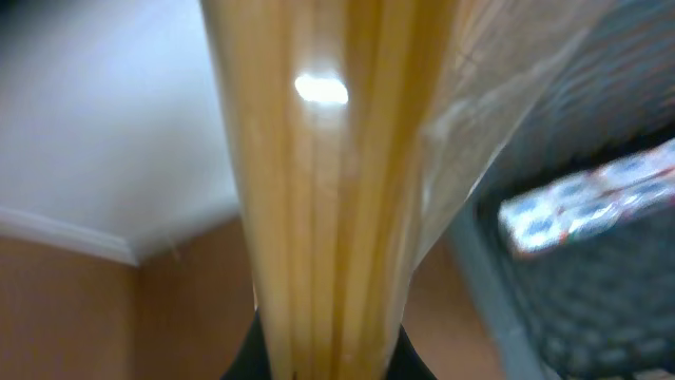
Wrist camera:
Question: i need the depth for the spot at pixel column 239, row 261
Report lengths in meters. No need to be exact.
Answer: 0.61 meters

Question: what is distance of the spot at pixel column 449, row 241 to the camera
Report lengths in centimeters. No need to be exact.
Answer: 49 centimeters

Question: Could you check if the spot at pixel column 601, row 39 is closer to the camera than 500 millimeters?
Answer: yes

